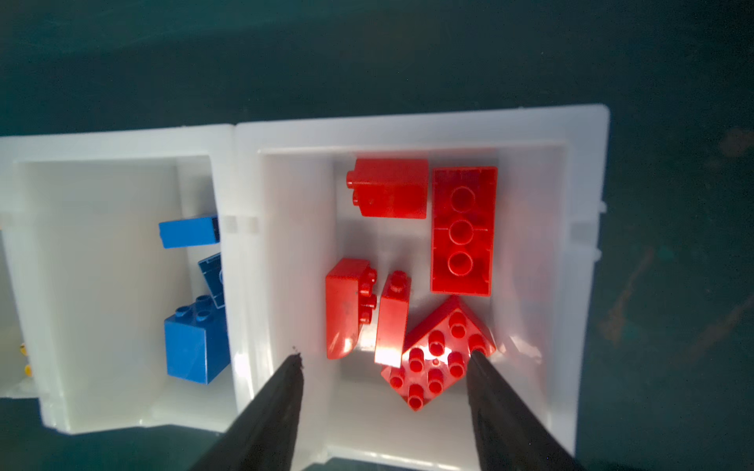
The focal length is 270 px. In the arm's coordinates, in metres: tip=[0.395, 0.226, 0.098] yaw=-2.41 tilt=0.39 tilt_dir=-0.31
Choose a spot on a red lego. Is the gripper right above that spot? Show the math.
Red lego: at (464, 188)
Going straight down, the gripper lands at: (394, 305)
Offset right in the image ≈ 0.035 m
Offset up in the image ≈ 0.059 m
Image right, in the arm's axes = (cos(yaw), sin(yaw)) = (cos(-2.41), sin(-2.41)) = (-0.744, -0.668)
Image up, in the arm's axes = (-sin(yaw), cos(yaw)) = (0.668, -0.744)
Move = offset right × image right + offset up × image up = 0.035 × (-0.744, -0.668) + 0.059 × (0.668, -0.744) = (0.013, -0.067) m
Target = tip + move = (0.395, 0.226) + (0.013, -0.067) = (0.408, 0.159) m
Distance to move = √(0.013² + (-0.067)²) = 0.068 m
Lined up (within 0.02 m)? 0.068 ≥ 0.02, so no
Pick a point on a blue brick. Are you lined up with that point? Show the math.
Blue brick: at (197, 350)
Going straight down, the gripper lands at: (394, 305)
Offset right in the image ≈ -0.128 m
Offset up in the image ≈ -0.039 m
Image right, in the arm's axes = (cos(yaw), sin(yaw)) = (cos(-2.41), sin(-2.41)) = (-0.744, -0.668)
Image up, in the arm's axes = (-sin(yaw), cos(yaw)) = (0.668, -0.744)
Move = offset right × image right + offset up × image up = -0.128 × (-0.744, -0.668) + (-0.039) × (0.668, -0.744) = (0.069, 0.115) m
Target = tip + move = (0.395, 0.226) + (0.069, 0.115) = (0.464, 0.341) m
Distance to move = √(0.069² + 0.115²) = 0.134 m
Lined up (within 0.02 m)? 0.134 ≥ 0.02, so no
